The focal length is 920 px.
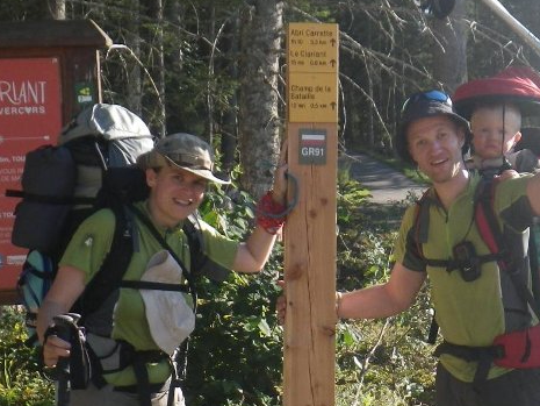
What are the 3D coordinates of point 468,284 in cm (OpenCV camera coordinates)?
(67, 27, 304)

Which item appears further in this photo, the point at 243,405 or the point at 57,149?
the point at 243,405

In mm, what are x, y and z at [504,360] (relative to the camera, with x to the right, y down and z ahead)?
(776, 520, 2978)

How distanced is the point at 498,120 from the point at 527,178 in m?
0.37

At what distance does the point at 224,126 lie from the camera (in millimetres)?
15839

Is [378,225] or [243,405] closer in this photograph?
[243,405]

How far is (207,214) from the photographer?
5.20 metres

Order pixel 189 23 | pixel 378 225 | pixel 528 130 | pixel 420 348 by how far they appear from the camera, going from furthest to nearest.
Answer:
pixel 189 23 → pixel 378 225 → pixel 420 348 → pixel 528 130

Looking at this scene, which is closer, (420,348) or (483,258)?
(483,258)

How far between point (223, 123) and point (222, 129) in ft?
2.81

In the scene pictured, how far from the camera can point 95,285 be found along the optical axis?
10.4ft

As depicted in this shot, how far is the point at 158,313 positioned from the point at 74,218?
484 millimetres

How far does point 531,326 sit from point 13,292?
3788 millimetres

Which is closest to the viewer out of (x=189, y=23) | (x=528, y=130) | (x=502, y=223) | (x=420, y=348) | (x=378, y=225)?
(x=502, y=223)

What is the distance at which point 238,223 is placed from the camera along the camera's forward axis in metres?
6.09

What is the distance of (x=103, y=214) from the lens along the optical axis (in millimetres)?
3202

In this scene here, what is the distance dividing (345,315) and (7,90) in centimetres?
306

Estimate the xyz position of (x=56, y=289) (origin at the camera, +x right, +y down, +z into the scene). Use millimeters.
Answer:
(-686, 277, 3112)

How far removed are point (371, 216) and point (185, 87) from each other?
3117 millimetres

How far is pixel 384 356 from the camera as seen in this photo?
6768 millimetres

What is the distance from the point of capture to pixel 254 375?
544 centimetres

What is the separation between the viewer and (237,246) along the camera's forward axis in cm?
345

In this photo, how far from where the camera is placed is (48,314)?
10.1 ft
